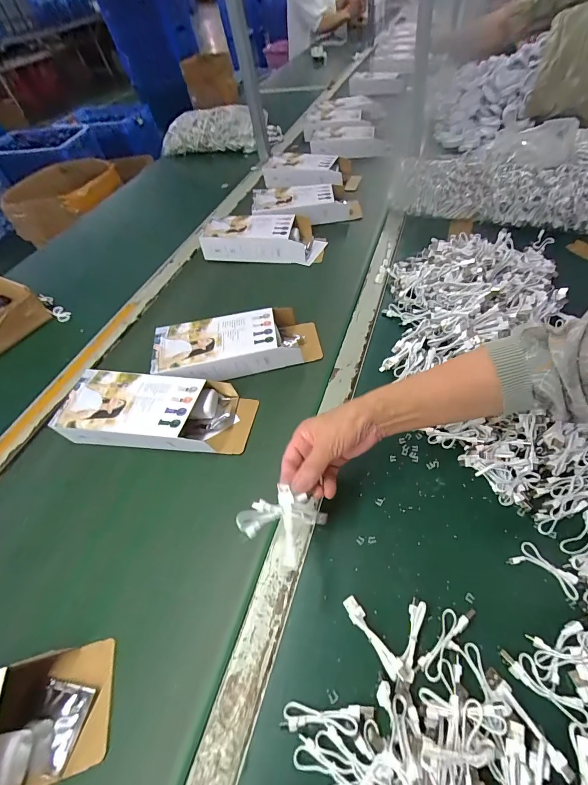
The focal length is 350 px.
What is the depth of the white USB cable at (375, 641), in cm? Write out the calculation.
Opposite edges: (347, 598), (398, 675)
Physical size ≈ 9.0 cm
Size in the image = √((398 - 347)² + (675 - 598)²) = 92 px
Depth = focal length × physical size / size in the image = 350 × 9.0 / 92 = 34.2 cm
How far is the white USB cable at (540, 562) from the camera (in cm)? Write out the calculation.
Opposite edges: (510, 557), (577, 601)
Physical size ≈ 8.4 cm
Size in the image = √((577 - 510)² + (601 - 557)²) = 80 px
Depth = focal length × physical size / size in the image = 350 × 8.4 / 80 = 36.8 cm
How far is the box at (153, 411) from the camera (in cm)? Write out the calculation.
Opposite edges: (61, 406), (253, 422)
Physical size ≈ 27.5 cm
Size in the image = √((253 - 61)² + (422 - 406)²) = 193 px
Depth = focal length × physical size / size in the image = 350 × 27.5 / 193 = 49.9 cm
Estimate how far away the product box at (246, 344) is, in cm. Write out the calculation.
Opposite edges: (150, 362), (317, 332)
Physical size ≈ 27.6 cm
Size in the image = √((317 - 150)² + (362 - 332)²) = 170 px
Depth = focal length × physical size / size in the image = 350 × 27.6 / 170 = 56.8 cm
